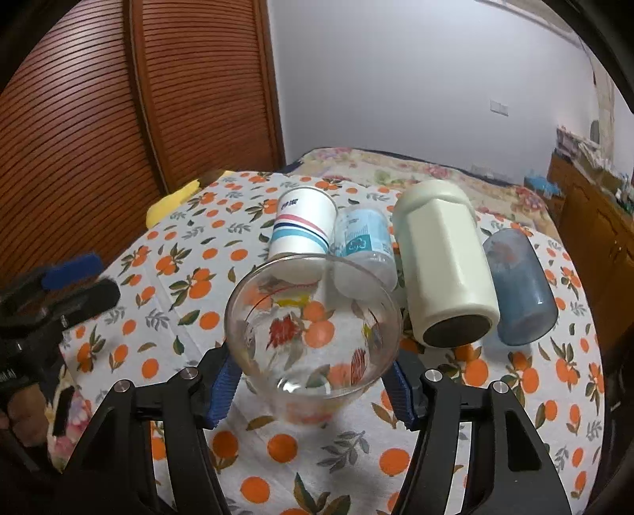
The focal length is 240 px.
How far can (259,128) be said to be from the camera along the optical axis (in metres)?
1.09

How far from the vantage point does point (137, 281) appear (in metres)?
0.26

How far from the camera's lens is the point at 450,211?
0.18m

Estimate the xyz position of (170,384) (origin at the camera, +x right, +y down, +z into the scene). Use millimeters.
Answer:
(-48, 42, 66)

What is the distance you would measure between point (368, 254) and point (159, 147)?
2.662 ft

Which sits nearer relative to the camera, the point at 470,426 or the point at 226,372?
the point at 226,372

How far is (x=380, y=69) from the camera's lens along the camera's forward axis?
145.1cm

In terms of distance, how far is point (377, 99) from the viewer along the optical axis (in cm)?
164.5

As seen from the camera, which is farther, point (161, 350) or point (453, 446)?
point (161, 350)

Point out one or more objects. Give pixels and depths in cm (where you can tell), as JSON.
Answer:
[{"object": "cream flask", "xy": [444, 266], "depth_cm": 15.1}, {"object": "blue label", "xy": [365, 246], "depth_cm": 19.2}, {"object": "clear glass cup", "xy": [311, 329]}, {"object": "blue tumbler", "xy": [519, 287], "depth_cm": 14.6}, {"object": "orange-print tablecloth", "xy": [277, 448], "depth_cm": 12.9}, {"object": "striped paper cup", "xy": [303, 234], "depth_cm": 21.1}]

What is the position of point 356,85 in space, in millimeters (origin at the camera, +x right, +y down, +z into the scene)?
(384, -1485, 1629)

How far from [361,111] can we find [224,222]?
198.4cm

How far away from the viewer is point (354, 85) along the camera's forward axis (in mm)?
1639

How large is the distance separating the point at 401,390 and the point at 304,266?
65mm

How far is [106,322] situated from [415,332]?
32.5cm

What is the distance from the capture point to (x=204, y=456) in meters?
0.04

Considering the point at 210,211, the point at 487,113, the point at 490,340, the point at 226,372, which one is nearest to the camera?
the point at 226,372

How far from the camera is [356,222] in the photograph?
0.22 meters
